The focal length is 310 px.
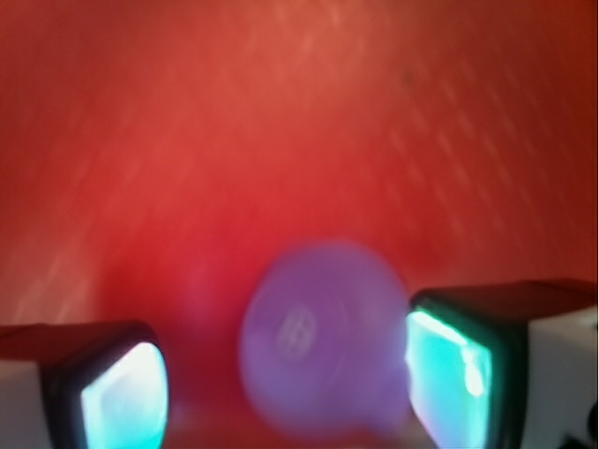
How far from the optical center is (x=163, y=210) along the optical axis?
0.237 feet

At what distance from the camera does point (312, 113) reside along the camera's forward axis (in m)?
0.072

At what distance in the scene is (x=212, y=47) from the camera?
68mm

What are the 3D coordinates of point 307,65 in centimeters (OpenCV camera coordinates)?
(0.5, -3.8, 7.1)

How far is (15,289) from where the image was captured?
0.234 feet

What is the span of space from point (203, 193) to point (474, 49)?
0.250 feet

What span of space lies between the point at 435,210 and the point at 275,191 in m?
0.041

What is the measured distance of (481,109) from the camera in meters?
0.075

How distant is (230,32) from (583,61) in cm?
9.7

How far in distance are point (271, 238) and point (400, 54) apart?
0.054 m

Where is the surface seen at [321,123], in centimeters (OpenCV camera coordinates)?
(0.9, -2.5, 7.3)

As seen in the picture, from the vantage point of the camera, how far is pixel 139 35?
67 millimetres

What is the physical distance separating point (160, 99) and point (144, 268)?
0.131ft

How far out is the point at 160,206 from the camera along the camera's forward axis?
0.072 meters

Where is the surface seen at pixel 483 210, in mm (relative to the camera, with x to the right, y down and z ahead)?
(51, -5, 78)

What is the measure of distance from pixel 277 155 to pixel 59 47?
0.057 metres

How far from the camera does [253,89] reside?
0.231 ft

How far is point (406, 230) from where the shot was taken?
0.251 ft
